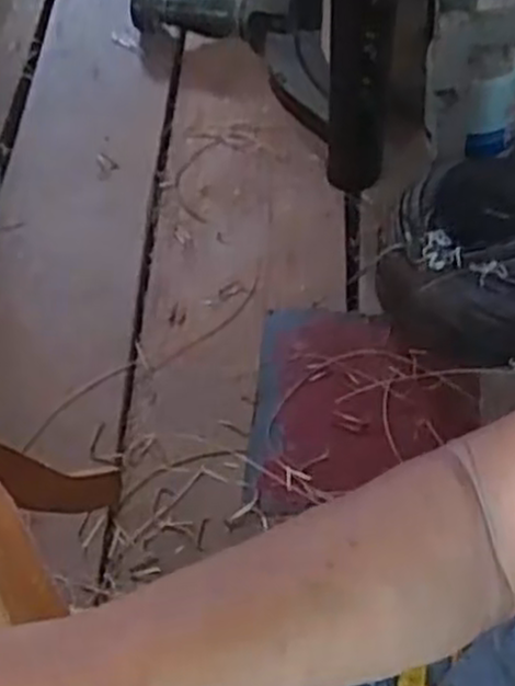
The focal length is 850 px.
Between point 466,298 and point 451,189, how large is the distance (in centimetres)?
16.9

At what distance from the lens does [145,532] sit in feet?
3.499

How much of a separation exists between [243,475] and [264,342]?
0.221 m

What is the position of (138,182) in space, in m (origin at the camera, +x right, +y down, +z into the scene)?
(-0.189, -0.256, 1.408)

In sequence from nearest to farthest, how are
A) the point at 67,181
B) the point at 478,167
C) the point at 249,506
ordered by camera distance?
the point at 249,506, the point at 478,167, the point at 67,181

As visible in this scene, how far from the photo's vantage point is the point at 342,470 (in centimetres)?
108.1

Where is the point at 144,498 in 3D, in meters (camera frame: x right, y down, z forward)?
(-0.145, 0.200, 1.093)

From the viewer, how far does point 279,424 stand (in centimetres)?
113.8

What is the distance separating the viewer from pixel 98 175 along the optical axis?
139.0 centimetres

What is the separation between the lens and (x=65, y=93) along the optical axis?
1510 millimetres

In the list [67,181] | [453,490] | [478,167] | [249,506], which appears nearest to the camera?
[453,490]

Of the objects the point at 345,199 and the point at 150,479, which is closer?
the point at 150,479

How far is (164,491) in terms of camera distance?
3.586 ft

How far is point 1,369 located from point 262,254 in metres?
0.407

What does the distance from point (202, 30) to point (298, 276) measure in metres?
0.563

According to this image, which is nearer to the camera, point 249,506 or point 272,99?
point 249,506

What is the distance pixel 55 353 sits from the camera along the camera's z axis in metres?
1.234

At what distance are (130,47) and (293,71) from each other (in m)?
0.321

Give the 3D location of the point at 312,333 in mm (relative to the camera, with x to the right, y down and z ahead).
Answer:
(79, -12, 1205)

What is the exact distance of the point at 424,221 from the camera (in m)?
1.130

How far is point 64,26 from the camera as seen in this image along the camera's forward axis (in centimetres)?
159.5

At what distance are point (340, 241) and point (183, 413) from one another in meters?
0.363

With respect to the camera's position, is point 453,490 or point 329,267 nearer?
point 453,490
